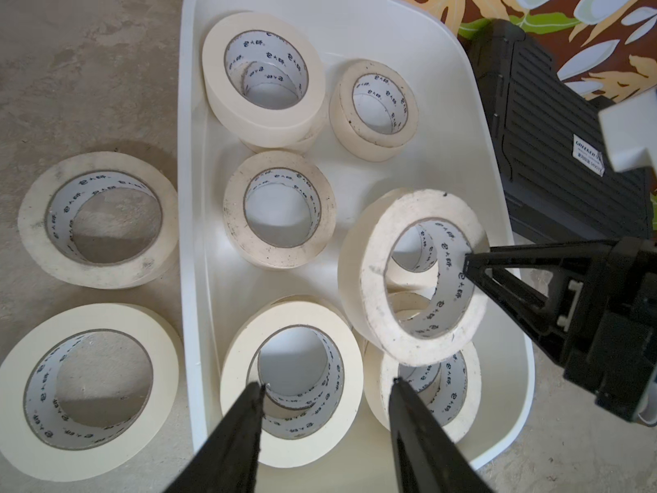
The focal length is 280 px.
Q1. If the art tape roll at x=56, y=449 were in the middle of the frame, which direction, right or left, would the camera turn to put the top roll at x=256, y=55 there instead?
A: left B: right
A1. B

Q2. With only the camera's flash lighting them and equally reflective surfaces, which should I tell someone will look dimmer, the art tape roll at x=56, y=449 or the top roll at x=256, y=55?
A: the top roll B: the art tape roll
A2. A

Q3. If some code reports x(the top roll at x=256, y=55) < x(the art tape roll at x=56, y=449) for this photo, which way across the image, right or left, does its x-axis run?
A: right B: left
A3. B

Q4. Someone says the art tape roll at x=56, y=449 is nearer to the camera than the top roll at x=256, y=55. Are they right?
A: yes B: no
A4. A

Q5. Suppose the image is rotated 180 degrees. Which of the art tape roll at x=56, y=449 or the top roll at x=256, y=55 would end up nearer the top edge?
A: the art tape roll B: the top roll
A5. A

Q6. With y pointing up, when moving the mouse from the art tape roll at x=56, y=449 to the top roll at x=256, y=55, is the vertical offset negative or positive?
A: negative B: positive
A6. B

